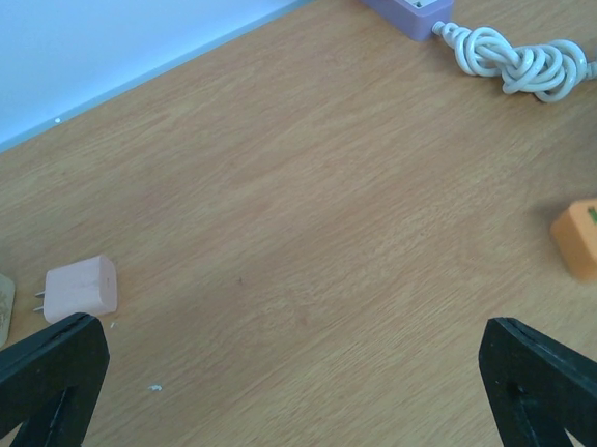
How far ahead of the fingertips, along the approach axis, is the pink plug at 80,288, in inches? Roughly is fine.
6 inches
sideways offset the pink plug at 80,288 vs gripper
Answer in inches. Roughly is fine.
left by 6 inches
